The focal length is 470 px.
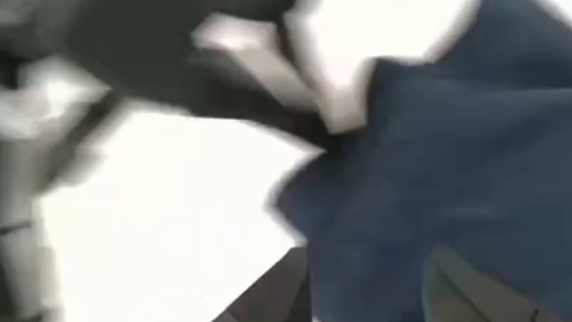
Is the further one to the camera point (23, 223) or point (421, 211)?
point (23, 223)

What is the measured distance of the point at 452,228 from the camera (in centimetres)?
21.2

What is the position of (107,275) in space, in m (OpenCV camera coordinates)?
(-0.147, 0.094, 0.391)

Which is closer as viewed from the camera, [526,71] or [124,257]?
[526,71]

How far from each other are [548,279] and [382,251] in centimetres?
7.6

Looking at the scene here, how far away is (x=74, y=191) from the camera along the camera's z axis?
0.447 metres

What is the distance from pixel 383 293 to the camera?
0.225m

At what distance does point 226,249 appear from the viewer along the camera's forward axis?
12.40 inches

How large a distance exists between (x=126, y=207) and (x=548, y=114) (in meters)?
0.320

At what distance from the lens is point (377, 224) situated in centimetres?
23.1

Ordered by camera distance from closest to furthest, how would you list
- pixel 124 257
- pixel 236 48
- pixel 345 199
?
pixel 236 48 → pixel 345 199 → pixel 124 257

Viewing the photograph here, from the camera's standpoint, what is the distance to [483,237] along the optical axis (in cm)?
20.4

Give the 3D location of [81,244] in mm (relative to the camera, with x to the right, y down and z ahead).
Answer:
(-181, 75, 424)

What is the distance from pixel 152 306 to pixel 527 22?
1.003 feet

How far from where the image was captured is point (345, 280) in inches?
9.34

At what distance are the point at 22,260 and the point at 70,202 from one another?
0.096 meters

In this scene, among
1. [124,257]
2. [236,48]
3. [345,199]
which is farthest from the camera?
[124,257]

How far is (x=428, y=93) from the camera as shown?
0.753 ft

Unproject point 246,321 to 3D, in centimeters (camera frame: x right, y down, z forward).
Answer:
(-0.6, 2.4, 6.9)

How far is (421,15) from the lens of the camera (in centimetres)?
25.7

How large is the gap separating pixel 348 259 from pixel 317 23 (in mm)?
153

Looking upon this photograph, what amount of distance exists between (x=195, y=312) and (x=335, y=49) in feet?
0.650
